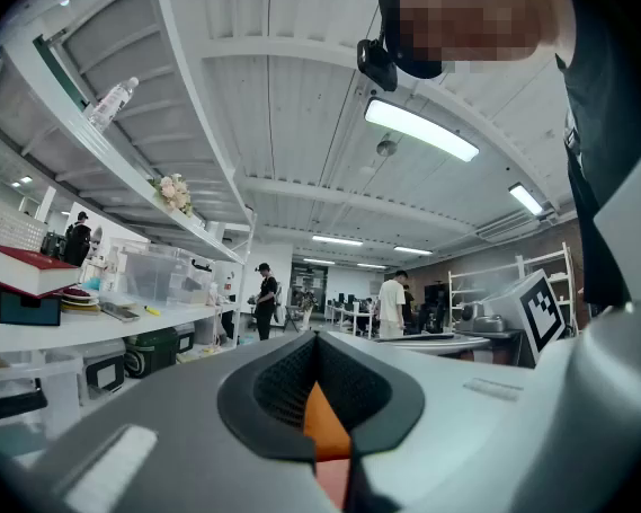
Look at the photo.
The surface at (286, 166) is further than the surface at (326, 103) by how much? No need to be exact.
Answer:
0.9m.
The surface at (338, 229) is further than the surface at (175, 360) by how much? No need to be exact.
Answer:
3.6m.
The surface at (423, 200) is further than the surface at (317, 99) by how much? No need to be exact.
Answer:
1.4m.
please estimate depth for the surface at (417, 219)
No need to be exact.
Answer:
3.0m.
Based on this photo, what's the distance between the surface at (417, 219) and the surface at (338, 229)? No need to be exact.
Answer:
1.9m.
